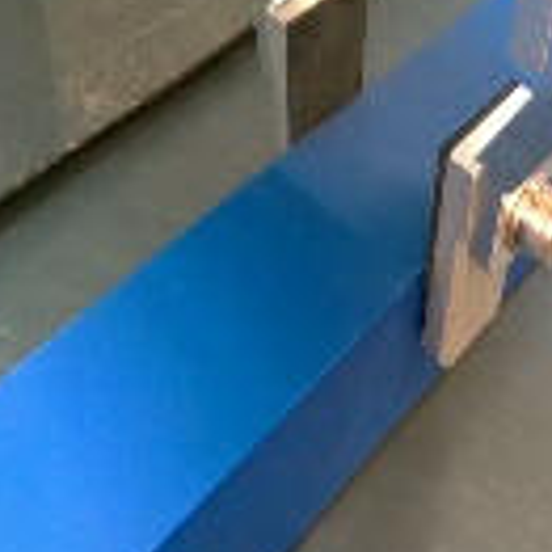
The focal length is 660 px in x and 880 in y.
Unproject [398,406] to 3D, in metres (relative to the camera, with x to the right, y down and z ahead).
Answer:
(0.030, 0.024, 0.158)

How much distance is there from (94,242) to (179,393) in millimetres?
69

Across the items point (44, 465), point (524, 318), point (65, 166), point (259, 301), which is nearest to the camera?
point (44, 465)

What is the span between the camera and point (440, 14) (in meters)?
0.246

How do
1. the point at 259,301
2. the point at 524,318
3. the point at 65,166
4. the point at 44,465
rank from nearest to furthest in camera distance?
the point at 44,465 < the point at 259,301 < the point at 524,318 < the point at 65,166

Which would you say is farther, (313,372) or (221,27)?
(221,27)

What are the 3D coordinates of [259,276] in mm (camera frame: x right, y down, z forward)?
(-3, 0, 146)

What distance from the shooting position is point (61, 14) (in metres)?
0.196

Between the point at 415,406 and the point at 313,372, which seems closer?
the point at 313,372

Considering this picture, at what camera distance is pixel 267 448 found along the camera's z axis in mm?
128

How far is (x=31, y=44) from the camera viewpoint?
19.1 centimetres

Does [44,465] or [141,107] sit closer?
[44,465]

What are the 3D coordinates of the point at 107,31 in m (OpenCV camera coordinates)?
(-0.048, -0.052, 0.202)

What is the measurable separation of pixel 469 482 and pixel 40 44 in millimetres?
143

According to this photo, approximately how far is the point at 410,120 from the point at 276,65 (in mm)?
38

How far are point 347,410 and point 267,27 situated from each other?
0.068 m

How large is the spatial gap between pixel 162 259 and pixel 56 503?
0.048 meters

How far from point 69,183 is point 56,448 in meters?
0.090

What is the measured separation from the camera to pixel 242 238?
0.152 meters

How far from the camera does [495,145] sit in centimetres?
12.8

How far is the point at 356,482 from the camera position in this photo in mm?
146

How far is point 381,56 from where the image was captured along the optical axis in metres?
0.232

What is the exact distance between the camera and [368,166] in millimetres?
165
